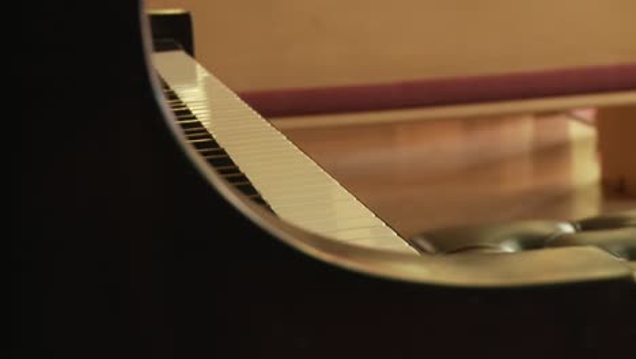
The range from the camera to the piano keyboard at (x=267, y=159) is 128 cm.
